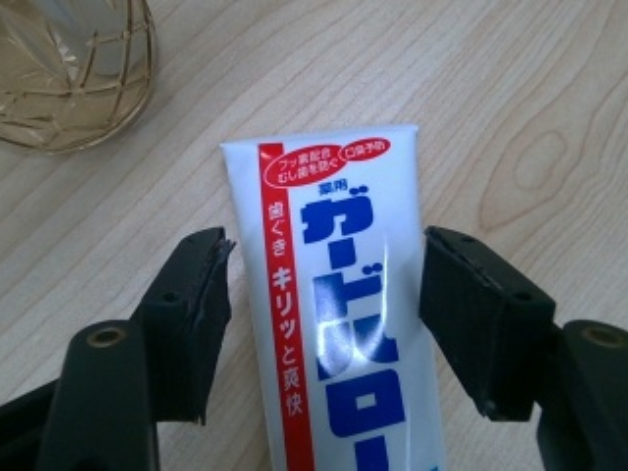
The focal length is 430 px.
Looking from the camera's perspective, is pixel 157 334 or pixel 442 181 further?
pixel 442 181

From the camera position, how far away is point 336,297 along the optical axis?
0.109 meters

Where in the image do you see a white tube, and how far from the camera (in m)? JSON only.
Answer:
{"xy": [344, 295], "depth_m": 0.109}

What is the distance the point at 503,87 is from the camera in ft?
0.504

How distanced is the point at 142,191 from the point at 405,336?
0.093m

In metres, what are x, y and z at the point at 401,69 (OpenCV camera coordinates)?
(0.030, -0.058, 0.152)

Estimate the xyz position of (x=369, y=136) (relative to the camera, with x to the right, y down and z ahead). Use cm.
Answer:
(1.7, -3.0, 13.1)

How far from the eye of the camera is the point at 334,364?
0.103 meters

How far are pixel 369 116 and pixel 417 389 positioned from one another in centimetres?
8.9

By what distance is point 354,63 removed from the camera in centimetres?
15.1

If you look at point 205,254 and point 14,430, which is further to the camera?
point 205,254

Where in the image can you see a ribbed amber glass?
[30,67]

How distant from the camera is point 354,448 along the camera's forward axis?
0.318 feet

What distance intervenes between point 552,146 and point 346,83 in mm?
73

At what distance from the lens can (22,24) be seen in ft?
0.299

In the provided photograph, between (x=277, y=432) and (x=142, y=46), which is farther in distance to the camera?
(x=142, y=46)

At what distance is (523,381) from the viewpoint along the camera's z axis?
0.076 m

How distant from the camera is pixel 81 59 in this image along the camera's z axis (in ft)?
0.346

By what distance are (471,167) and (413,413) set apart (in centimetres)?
8.4

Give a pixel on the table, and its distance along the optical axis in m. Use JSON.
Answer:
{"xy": [550, 118], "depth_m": 0.153}
